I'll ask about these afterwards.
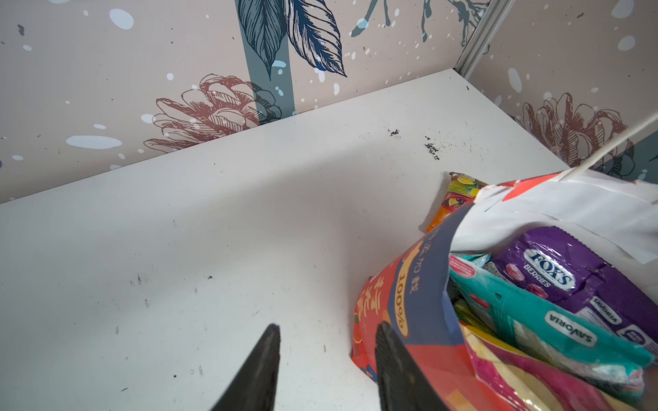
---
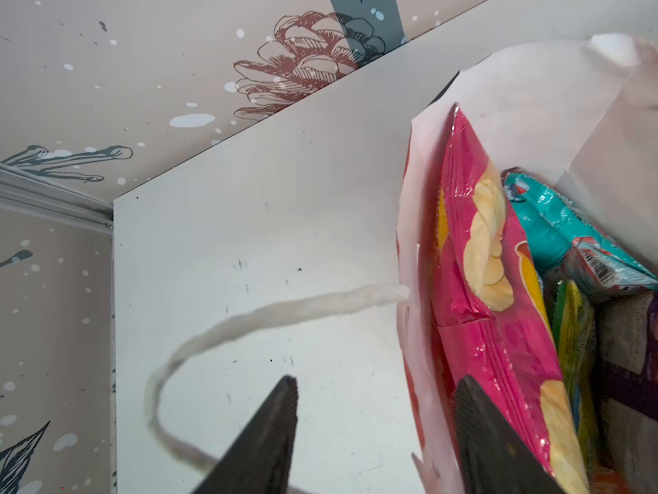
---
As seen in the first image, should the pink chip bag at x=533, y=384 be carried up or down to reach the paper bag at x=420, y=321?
up
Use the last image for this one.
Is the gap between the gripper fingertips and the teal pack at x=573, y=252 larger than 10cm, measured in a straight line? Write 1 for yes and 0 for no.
1
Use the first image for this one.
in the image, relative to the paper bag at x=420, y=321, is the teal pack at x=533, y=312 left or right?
right
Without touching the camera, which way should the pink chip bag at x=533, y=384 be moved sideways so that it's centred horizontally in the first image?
left
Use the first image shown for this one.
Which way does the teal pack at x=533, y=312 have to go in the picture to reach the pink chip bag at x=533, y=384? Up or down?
down
